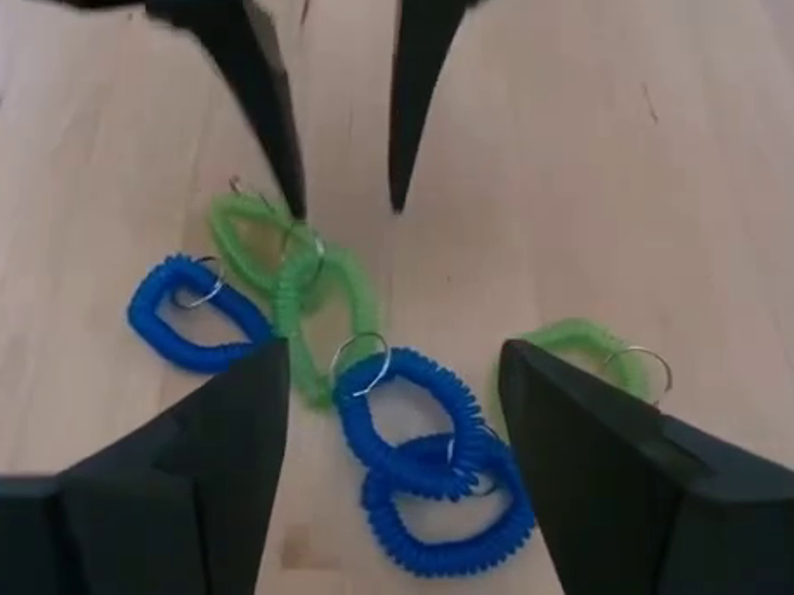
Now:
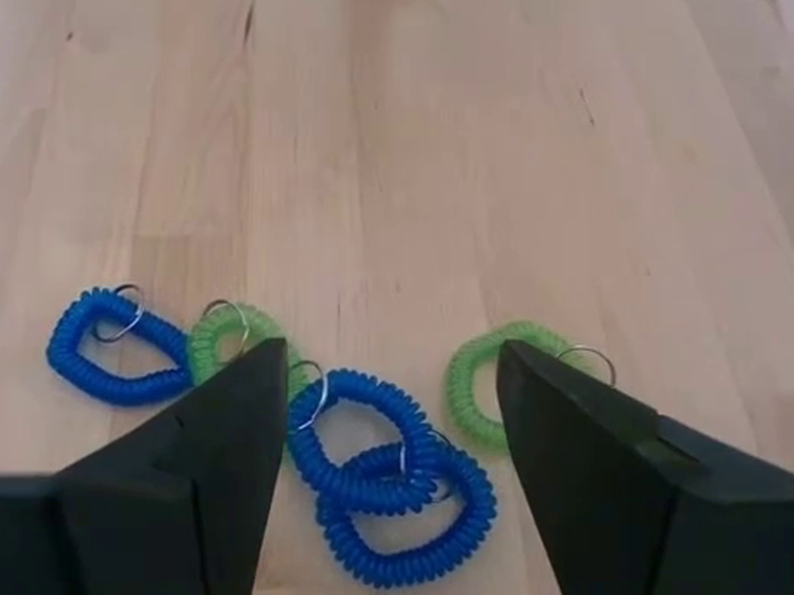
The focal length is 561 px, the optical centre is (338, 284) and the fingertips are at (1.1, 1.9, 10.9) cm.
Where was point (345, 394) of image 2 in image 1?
[404, 373]
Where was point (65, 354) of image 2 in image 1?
[144, 316]
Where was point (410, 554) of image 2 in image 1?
[452, 546]
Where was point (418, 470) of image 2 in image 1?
[464, 461]
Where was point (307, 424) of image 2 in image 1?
[362, 392]
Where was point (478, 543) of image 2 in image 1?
[523, 540]
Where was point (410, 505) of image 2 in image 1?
[451, 495]
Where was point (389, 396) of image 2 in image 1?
[446, 383]
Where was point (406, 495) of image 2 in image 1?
[450, 484]
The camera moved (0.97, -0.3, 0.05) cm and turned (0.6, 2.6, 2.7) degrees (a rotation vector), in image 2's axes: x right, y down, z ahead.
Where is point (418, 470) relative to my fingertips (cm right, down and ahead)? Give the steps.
Same point in image 1: (464, 461)
Lens distortion: small
Without the rotation = (464, 461) rotated by (-0.6, -2.6, -2.7) degrees = (446, 460)
Disparity in x = 446 − 418 = 28 px
Pixels from centre = 446 − 338 = 108 px
Depth = (focal length × move right − pixels from centre × move ahead) / disparity = (561 × 0.97 − 108 × 0.05) / 28 = (544.17 − 5.4) / 28 = 538.77 / 28 = 19.2 cm
Right of the camera = (x − centre x) × depth / focal length = (418 − 338) × 19.2 / 561 = 2.7 cm
Down from the camera = (y − centre y) × depth / focal length = (470 − 284) × 19.2 / 561 = 6.4 cm
Offset = (right, down, depth) − fingertips = (2.7, 6.4, 19.2) − (1.1, 1.9, 10.9) = (1.6, 4.5, 8.3) cm
Between the fingers? no
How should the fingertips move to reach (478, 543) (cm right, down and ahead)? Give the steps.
Same point in image 1: (523, 540)
Lens distortion: small
Without the rotation = (523, 540) rotated by (-0.6, -2.6, -2.7) degrees = (508, 535)
Disparity in x = 508 − 478 = 30 px
Pixels from centre = 508 − 338 = 170 px
Depth = (focal length × move right − pixels from centre × move ahead) / disparity = (561 × 0.97 − 170 × 0.05) / 30 = (544.17 − 8.5) / 30 = 535.67 / 30 = 17.9 cm
Right of the camera = (x − centre x) × depth / focal length = (478 − 338) × 17.9 / 561 = 4.5 cm
Down from the camera = (y − centre y) × depth / focal length = (543 − 284) × 17.9 / 561 = 8.3 cm
Offset = (right, down, depth) − fingertips = (4.5, 8.3, 17.9) − (1.1, 1.9, 10.9) = (3.4, 6.4, 7.0) cm
Between the fingers? no
